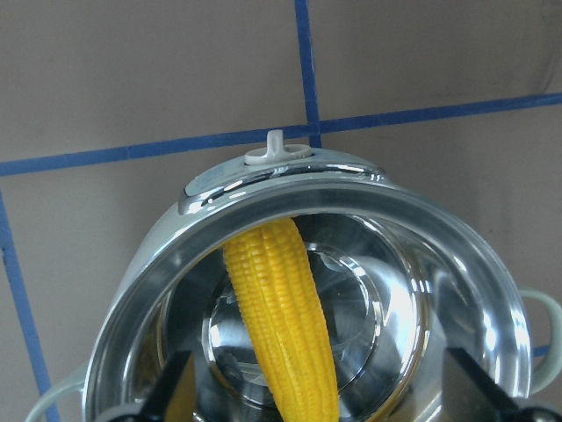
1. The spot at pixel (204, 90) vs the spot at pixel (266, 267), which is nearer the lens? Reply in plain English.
Between the spot at pixel (266, 267) and the spot at pixel (204, 90), the nearer to the camera turns out to be the spot at pixel (266, 267).
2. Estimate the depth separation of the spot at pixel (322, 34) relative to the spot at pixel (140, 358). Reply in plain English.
Measured from the camera, the spot at pixel (322, 34) sits behind the spot at pixel (140, 358) by 0.103 m.
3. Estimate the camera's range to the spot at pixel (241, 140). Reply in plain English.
Seen from the camera, the spot at pixel (241, 140) lies at a depth of 0.314 m.
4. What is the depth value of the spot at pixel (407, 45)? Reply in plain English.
The camera's distance to the spot at pixel (407, 45) comes out to 0.322 m.
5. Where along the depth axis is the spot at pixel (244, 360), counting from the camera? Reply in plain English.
The depth at the spot at pixel (244, 360) is 0.305 m.
